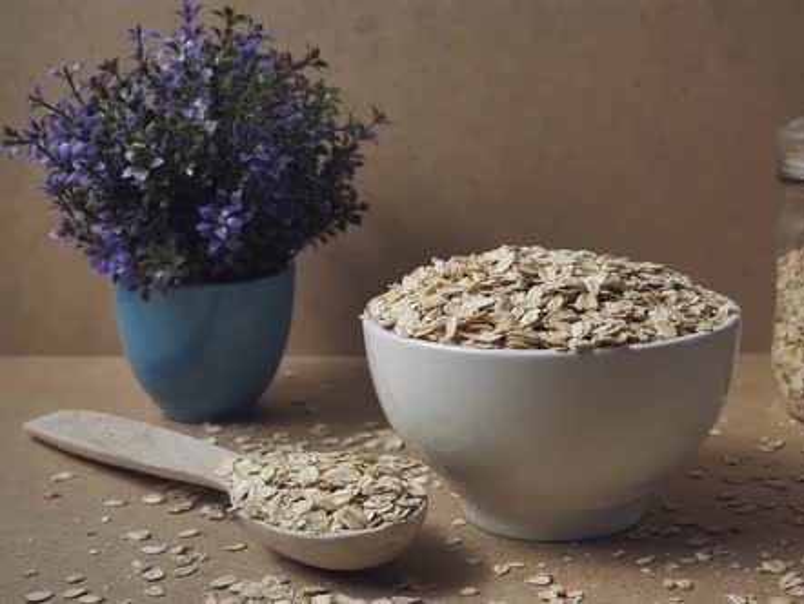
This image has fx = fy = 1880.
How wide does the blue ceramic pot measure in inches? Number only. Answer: 2.7
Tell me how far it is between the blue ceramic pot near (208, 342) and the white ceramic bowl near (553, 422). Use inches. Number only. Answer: 8.1
